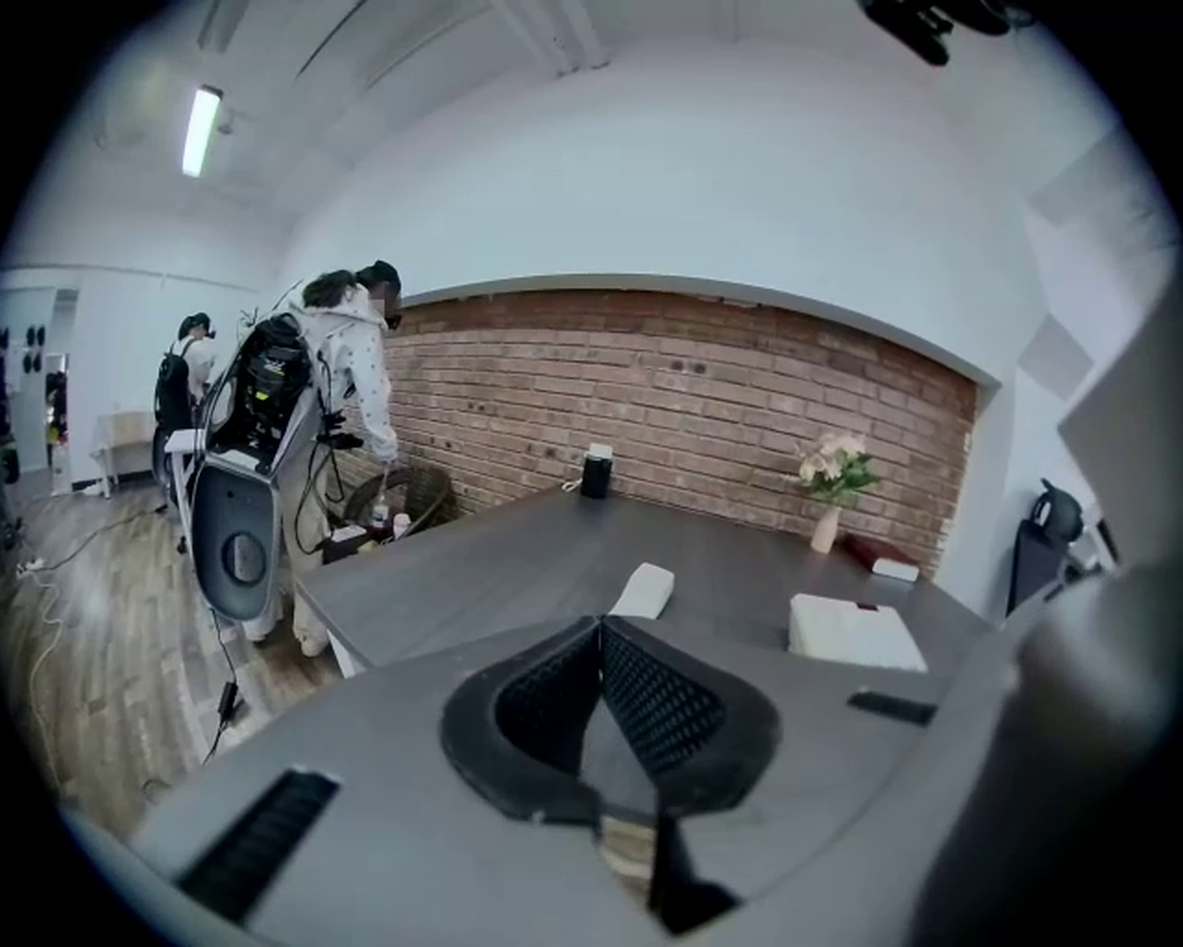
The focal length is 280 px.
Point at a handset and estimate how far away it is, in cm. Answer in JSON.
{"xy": [642, 590], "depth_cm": 31.1}
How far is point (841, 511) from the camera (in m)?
0.711
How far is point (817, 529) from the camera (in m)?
0.651
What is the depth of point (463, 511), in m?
1.151
